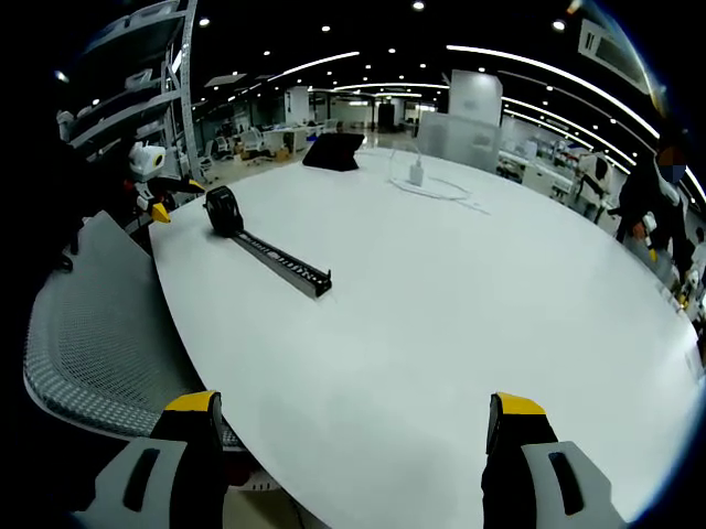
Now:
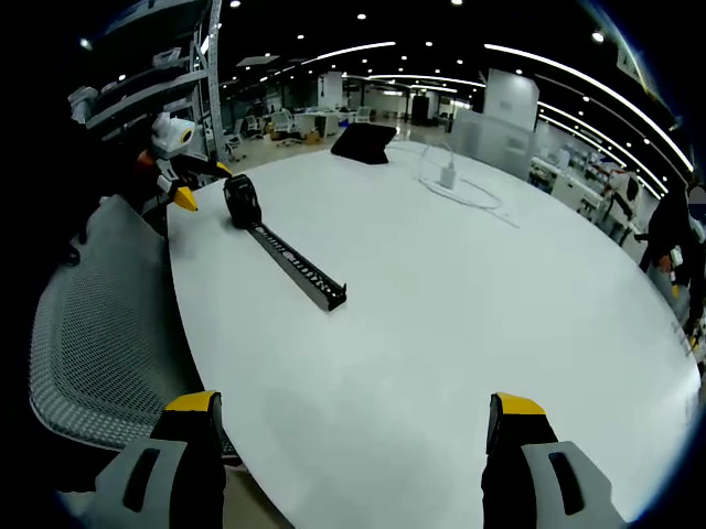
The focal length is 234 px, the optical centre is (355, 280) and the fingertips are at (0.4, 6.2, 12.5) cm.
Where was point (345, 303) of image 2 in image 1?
[331, 290]
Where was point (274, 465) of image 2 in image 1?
[282, 464]
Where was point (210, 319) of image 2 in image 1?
[202, 317]
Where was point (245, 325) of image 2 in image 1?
[237, 320]
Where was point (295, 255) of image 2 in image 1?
[279, 253]
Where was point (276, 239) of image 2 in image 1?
[259, 243]
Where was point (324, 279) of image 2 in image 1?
[310, 270]
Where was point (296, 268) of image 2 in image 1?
[281, 264]
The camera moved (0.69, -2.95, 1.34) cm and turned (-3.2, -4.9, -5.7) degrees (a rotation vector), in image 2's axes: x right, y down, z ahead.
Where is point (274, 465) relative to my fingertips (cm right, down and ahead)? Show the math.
Match in image 1: (282, 464)
Lens distortion: too large to triangulate
Depth ≈ 13.1 cm
Right of the camera ≈ -6.3 cm
Down from the camera ≈ 14.4 cm
Offset = (right, down, depth) - fingertips = (-6.3, 14.4, 13.1) - (0.4, 6.2, 12.5) = (-6.7, 8.2, 0.6) cm
Would the fingertips close on that exact spot? no
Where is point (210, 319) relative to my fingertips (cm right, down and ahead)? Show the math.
Match in image 1: (202, 317)
Lens distortion: too large to triangulate
Depth ≈ 23.0 cm
Right of the camera ≈ -16.7 cm
Down from the camera ≈ 4.5 cm
Offset = (right, down, depth) - fingertips = (-16.7, 4.5, 23.0) - (0.4, 6.2, 12.5) = (-17.1, -1.7, 10.5) cm
Would the fingertips close on that exact spot? no
